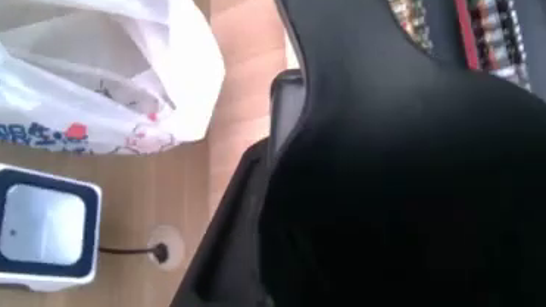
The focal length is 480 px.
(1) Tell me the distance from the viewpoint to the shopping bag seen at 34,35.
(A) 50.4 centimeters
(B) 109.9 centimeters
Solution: (A) 50.4 centimeters
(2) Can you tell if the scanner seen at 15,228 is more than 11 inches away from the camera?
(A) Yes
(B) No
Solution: (A) Yes
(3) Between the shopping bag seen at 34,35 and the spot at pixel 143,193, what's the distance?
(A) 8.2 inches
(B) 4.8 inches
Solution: (A) 8.2 inches
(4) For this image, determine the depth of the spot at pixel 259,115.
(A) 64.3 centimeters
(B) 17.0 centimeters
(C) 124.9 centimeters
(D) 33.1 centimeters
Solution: (A) 64.3 centimeters
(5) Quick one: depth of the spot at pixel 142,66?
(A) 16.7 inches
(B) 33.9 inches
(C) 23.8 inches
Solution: (C) 23.8 inches
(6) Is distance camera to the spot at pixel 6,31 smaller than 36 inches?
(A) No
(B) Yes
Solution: (B) Yes
